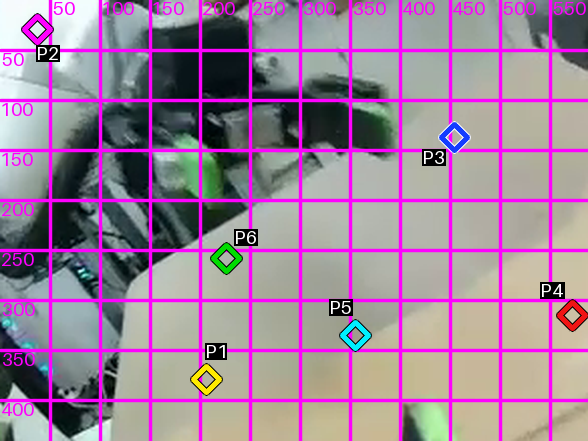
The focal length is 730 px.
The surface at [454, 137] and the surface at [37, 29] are 483 millimeters apart.
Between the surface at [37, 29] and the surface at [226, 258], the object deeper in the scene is the surface at [226, 258].
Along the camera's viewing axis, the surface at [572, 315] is 341 millimeters out.
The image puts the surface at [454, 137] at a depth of 782 millimeters.
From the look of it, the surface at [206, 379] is 648 millimeters from the camera.
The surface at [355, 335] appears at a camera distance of 593 millimeters.
